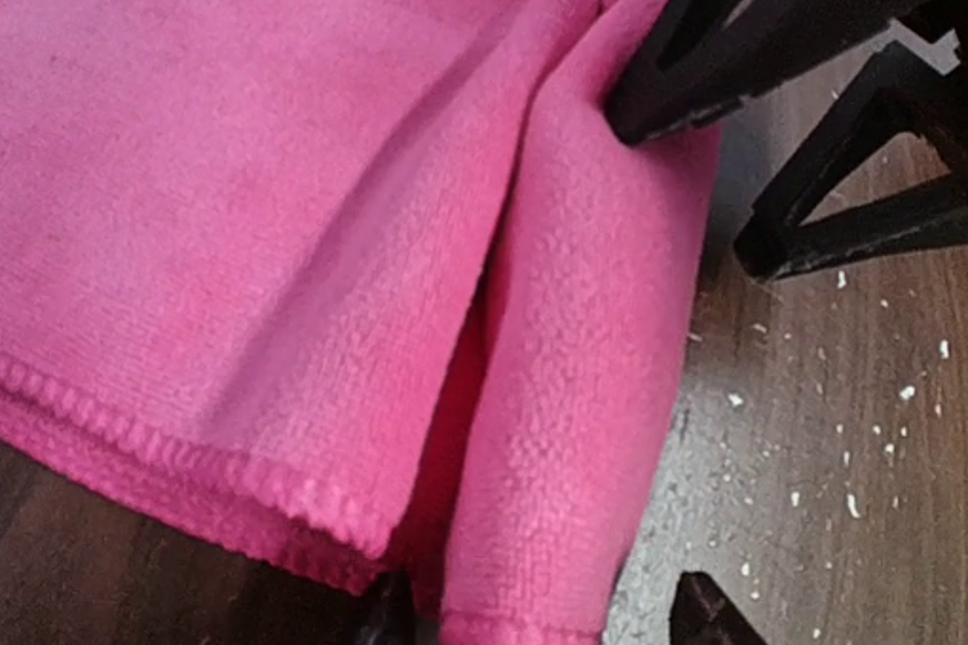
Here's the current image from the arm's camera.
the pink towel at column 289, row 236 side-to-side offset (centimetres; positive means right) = -5
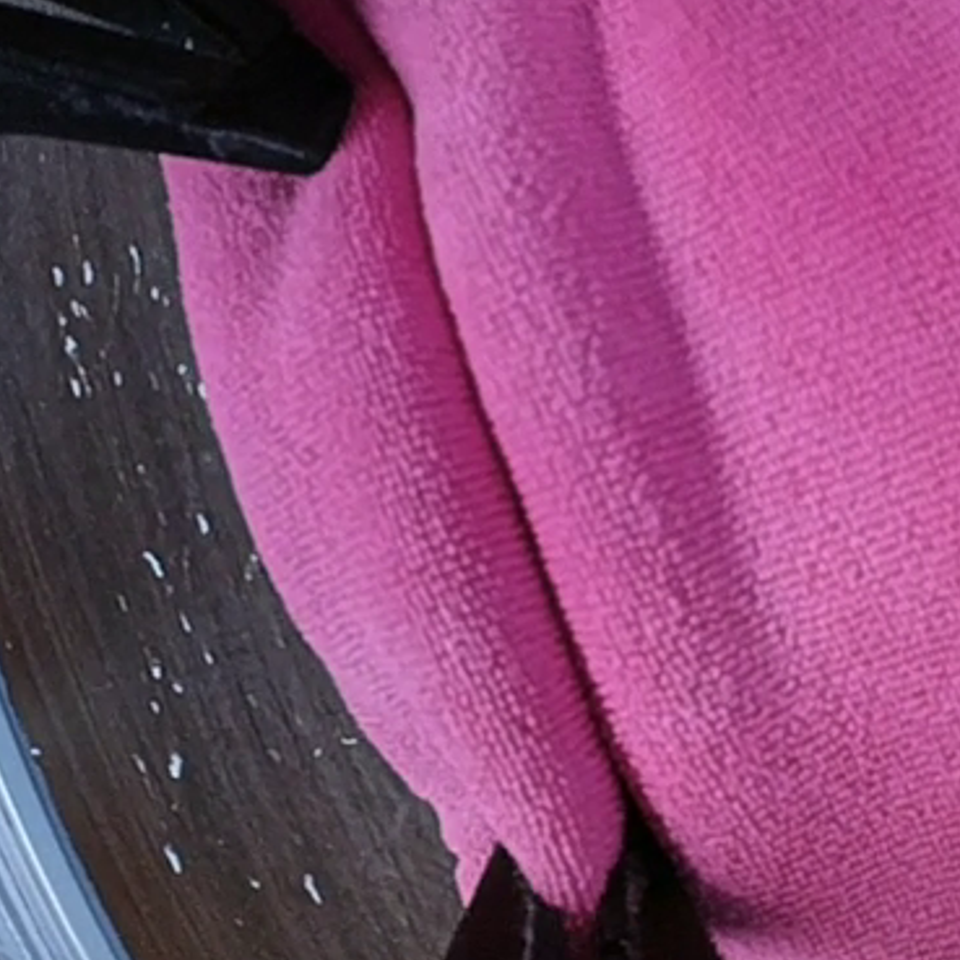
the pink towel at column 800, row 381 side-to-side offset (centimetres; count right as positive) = 2
